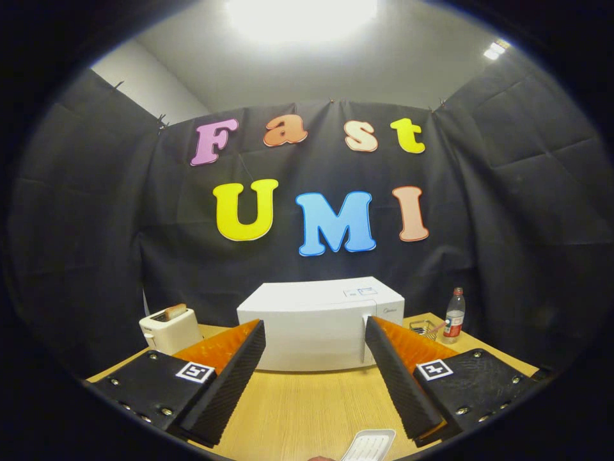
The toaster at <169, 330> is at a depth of 450 millimetres.
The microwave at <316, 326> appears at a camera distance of 430 millimetres.
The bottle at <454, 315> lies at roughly 451 millimetres from the camera.
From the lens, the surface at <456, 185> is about 855 millimetres away.
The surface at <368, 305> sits 425 millimetres from the camera.
